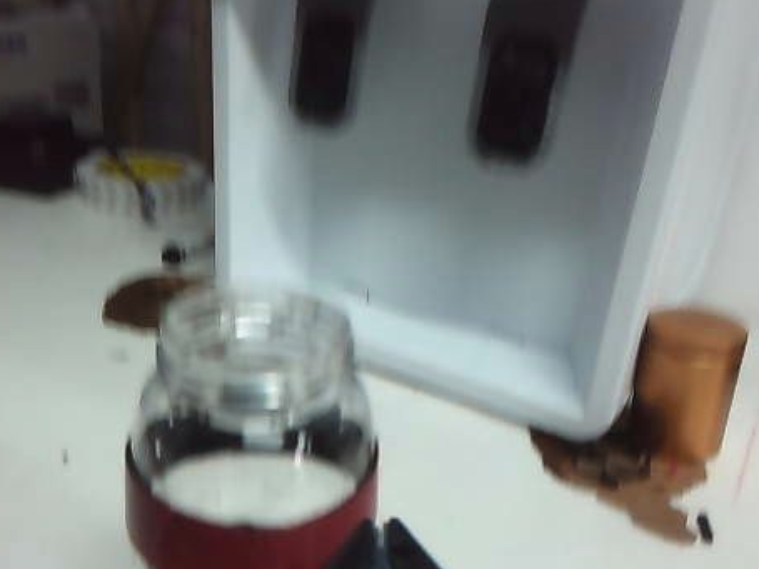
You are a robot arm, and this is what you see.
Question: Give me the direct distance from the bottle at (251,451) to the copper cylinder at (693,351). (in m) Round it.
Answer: 0.26 m.

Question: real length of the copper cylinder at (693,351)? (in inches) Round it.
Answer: 3 in.

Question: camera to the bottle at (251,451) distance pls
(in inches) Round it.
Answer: 7 in.

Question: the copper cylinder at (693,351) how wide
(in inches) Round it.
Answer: 2 in.

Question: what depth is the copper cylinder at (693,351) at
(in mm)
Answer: 359 mm.

